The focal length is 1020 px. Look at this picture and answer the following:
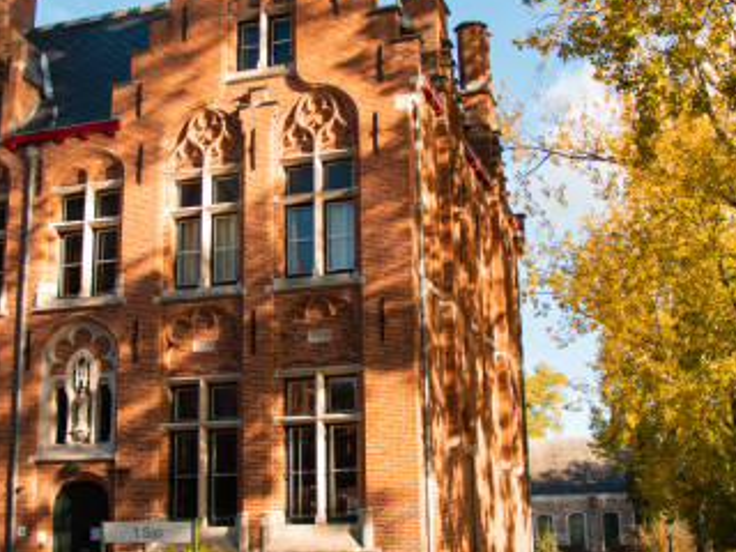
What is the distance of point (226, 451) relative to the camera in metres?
18.5

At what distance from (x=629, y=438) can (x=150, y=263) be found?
20.5 m

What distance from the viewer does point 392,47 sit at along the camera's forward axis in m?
18.7

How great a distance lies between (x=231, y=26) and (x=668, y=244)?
12.6m

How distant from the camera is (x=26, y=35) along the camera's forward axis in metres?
24.0

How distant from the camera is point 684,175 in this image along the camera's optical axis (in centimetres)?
2335

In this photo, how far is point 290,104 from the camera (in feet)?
63.3

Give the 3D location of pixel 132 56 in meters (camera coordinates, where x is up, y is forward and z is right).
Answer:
(4.48, 20.55, -4.81)

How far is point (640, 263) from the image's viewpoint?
27.6m

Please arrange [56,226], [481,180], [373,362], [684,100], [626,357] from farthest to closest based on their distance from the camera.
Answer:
[626,357]
[481,180]
[56,226]
[373,362]
[684,100]

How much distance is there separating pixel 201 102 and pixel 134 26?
15.8 feet

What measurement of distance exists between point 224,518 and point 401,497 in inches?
133

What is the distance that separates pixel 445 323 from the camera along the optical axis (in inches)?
757

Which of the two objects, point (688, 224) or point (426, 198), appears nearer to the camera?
point (426, 198)

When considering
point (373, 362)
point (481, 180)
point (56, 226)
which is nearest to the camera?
point (373, 362)

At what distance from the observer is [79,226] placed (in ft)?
67.5

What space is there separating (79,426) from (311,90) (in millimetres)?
7791

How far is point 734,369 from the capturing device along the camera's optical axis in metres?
23.9

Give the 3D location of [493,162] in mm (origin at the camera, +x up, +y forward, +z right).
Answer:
(2852, 25396, 3128)

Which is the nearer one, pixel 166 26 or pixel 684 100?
pixel 684 100

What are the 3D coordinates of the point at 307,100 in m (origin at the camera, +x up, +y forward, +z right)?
(3.35, 19.22, -1.16)

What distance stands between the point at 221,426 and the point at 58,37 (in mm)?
11316

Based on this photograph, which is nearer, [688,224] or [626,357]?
[688,224]
